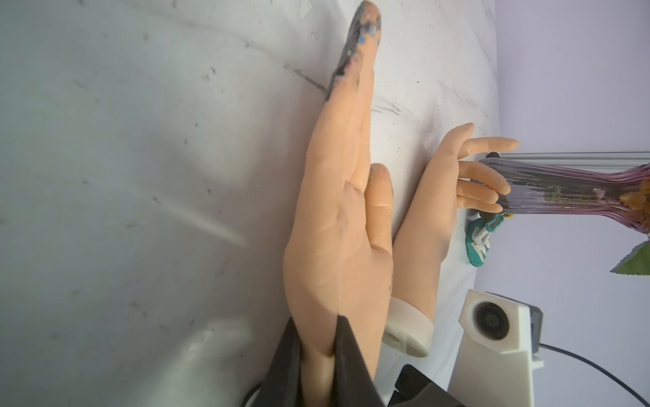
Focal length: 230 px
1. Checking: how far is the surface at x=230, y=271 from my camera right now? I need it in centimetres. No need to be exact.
10 centimetres
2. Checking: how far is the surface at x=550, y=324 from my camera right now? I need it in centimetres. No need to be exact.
58 centimetres
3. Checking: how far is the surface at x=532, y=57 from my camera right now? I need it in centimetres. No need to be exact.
50 centimetres
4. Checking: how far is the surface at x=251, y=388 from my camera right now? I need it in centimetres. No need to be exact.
11 centimetres
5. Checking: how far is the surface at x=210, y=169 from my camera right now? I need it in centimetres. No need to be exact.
9 centimetres
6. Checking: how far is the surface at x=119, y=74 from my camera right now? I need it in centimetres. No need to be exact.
6 centimetres
